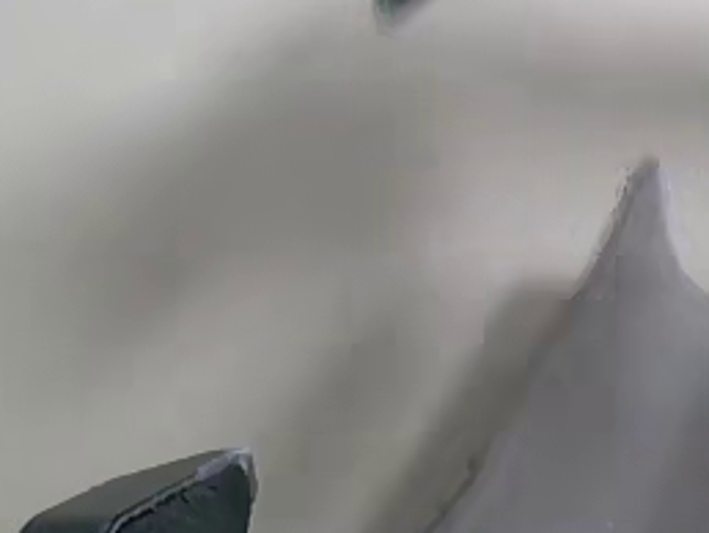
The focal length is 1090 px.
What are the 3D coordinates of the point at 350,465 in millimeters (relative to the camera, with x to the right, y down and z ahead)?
(-1, 46, 249)

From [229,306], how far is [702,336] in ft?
0.404

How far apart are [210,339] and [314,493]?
0.176 feet

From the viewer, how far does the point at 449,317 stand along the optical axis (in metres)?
0.284

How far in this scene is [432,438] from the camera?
0.836ft

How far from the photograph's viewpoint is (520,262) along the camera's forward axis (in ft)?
0.983

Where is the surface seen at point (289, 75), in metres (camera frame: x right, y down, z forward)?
(-0.020, -0.060, 0.367)

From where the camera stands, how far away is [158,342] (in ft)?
0.909

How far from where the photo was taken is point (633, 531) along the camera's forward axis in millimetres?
235

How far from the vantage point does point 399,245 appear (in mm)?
304

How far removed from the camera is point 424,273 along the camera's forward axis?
296mm

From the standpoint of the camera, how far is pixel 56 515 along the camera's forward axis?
0.268ft

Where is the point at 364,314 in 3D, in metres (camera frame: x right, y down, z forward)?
(0.003, 0.013, 0.285)

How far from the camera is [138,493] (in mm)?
85

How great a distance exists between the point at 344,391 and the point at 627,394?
0.070 metres
